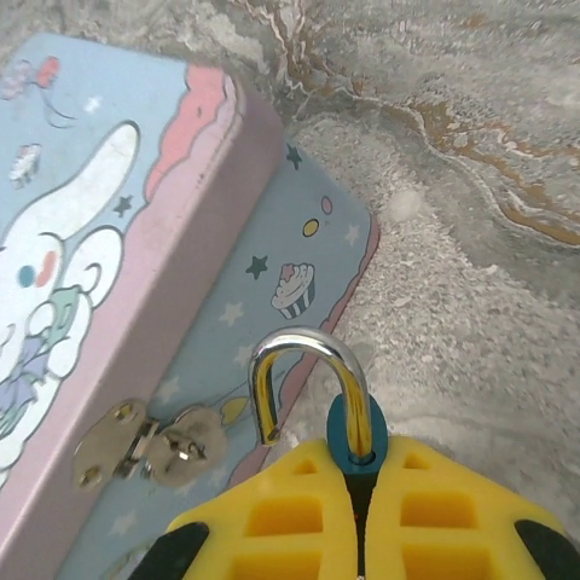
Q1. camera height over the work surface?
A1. 13.6 cm

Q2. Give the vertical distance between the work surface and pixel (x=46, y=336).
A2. 7.5 cm

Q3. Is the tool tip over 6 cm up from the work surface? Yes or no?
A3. no

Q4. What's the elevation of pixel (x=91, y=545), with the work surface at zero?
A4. 5.5 cm

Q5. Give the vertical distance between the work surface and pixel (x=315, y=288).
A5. 2.1 cm

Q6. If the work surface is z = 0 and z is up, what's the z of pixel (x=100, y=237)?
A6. 7.5 cm

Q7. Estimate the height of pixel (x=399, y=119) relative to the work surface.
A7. 0.0 cm

